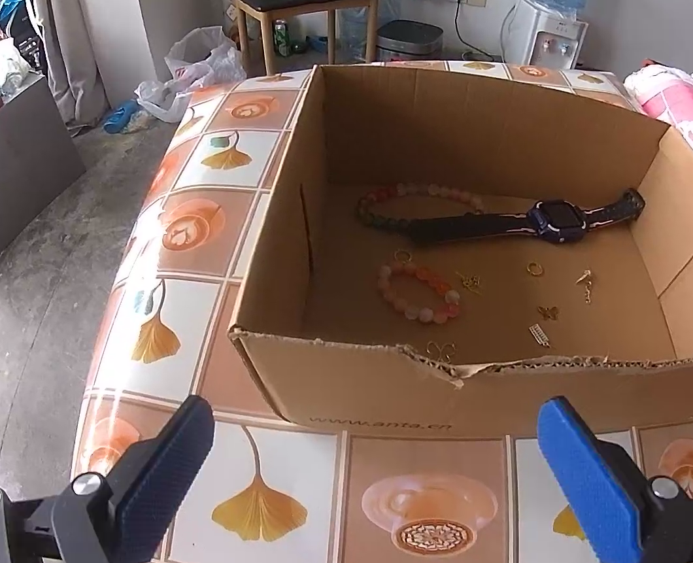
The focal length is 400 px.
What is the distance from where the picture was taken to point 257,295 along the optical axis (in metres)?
0.154

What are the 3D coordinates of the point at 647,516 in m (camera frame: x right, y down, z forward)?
(0.058, 0.046, 0.051)

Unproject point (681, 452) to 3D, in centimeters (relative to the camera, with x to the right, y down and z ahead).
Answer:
(23.2, 11.9, 18.9)

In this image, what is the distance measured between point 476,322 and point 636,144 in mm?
213

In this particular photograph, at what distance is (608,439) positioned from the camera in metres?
0.204

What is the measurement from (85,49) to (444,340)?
5.452 feet

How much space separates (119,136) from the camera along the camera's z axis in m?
1.253

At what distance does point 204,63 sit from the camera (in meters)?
1.233

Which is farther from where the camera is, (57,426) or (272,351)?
(57,426)

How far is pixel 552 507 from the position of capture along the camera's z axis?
183mm

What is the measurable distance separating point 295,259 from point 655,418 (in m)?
0.249

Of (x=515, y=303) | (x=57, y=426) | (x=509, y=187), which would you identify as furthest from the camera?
(x=57, y=426)

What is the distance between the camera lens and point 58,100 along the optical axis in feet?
3.866

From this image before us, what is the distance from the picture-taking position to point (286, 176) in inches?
7.47

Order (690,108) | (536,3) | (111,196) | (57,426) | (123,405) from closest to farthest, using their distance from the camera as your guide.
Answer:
(123,405), (690,108), (57,426), (111,196), (536,3)

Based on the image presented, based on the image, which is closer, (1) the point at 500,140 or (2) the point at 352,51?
(1) the point at 500,140

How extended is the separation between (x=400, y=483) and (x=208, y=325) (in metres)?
0.159

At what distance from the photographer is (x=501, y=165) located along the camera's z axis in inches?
11.99

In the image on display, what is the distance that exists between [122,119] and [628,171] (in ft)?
5.069

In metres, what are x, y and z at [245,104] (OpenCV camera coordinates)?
(-0.123, -0.211, 0.438)

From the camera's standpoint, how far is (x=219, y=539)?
18.0cm

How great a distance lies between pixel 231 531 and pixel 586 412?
19.9cm
